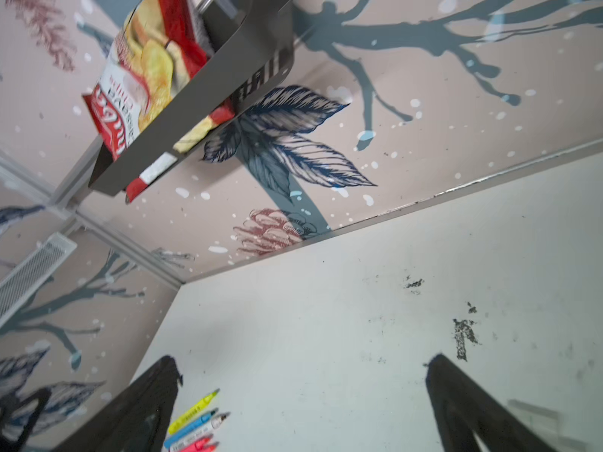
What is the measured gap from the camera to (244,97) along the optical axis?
280 millimetres

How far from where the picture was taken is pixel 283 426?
1.227ft

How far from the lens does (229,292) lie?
0.681 metres

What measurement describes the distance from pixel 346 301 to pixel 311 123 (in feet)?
0.985

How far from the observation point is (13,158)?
657mm

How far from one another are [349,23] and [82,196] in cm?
80.0

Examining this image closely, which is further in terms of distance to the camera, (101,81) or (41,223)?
(41,223)

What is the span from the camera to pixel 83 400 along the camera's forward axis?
2.209ft

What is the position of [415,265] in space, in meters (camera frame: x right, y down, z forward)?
(0.180, 0.059, 0.402)

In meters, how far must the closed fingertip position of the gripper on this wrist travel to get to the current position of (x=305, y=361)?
0.358

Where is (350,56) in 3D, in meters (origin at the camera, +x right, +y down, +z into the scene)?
(0.072, -0.233, 0.368)

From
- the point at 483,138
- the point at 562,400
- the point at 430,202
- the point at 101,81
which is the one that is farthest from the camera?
the point at 430,202

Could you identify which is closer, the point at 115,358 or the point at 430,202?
the point at 430,202

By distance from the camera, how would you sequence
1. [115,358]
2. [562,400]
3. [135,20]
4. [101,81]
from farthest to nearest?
[115,358], [101,81], [135,20], [562,400]

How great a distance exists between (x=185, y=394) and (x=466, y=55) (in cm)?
74.5

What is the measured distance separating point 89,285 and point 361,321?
2.585 ft

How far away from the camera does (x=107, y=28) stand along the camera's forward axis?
0.413 m

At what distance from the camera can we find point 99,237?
0.784 m

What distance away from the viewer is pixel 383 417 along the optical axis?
12.11 inches

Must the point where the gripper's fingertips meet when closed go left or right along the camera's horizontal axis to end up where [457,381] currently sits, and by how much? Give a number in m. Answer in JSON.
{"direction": "right", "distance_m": 0.048}

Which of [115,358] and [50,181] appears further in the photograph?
[115,358]

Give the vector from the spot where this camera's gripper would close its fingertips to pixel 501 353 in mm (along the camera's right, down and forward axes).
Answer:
(218, 81, 182)

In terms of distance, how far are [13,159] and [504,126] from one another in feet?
3.570

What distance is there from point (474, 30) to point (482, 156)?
0.597 feet

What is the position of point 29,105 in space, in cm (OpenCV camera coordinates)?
(-57.6, -24.0, 53.9)

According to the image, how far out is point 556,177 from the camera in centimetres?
35.2

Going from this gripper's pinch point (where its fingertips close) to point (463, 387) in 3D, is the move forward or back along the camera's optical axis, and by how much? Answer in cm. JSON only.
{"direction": "back", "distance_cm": 1.9}
